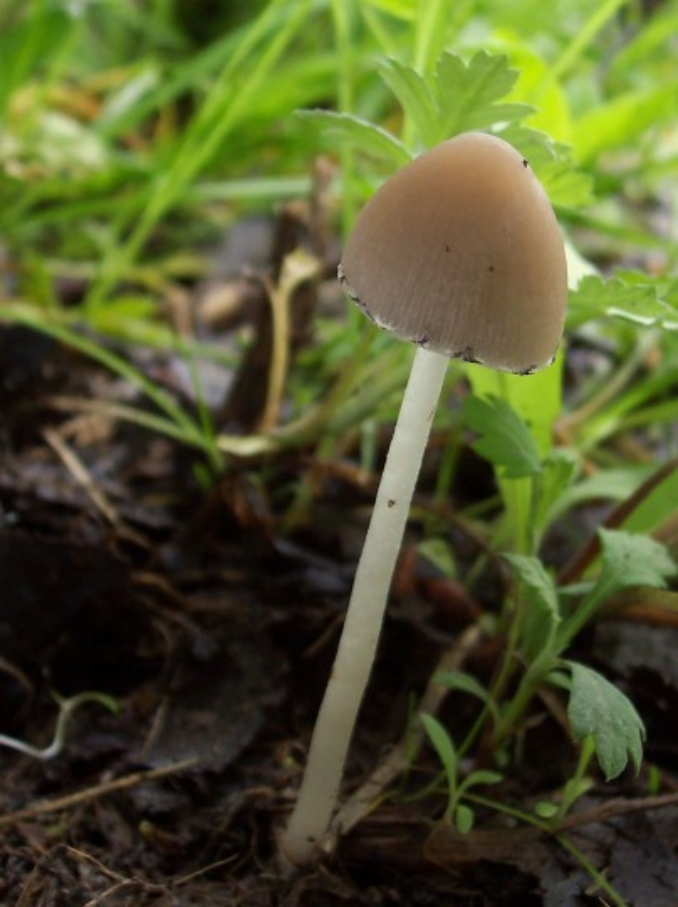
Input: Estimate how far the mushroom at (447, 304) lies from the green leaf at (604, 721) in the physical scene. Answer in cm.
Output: Approx. 5.0 centimeters
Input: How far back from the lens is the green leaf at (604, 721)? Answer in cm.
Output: Approx. 16.4 centimeters
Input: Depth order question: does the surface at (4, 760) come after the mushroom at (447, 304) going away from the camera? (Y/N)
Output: Y
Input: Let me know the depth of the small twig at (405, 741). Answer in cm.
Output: Approx. 19.7 centimeters
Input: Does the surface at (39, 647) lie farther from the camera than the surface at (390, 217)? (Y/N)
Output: Y
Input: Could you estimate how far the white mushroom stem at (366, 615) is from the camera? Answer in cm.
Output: Approx. 17.5 centimeters
